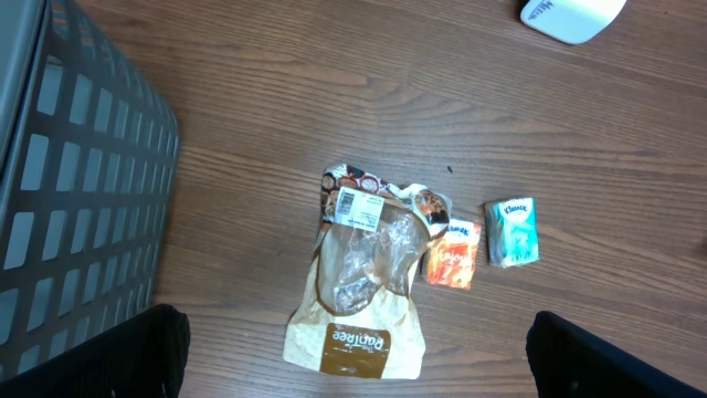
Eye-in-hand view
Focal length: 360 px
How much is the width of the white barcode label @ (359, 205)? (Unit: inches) It's about 1.8 inches across.
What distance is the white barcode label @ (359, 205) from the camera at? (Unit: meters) Close to 0.379 meters.
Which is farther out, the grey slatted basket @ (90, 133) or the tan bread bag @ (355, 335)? I'd go with the tan bread bag.
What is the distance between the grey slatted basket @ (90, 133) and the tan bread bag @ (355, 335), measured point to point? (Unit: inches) I get 11.4 inches.
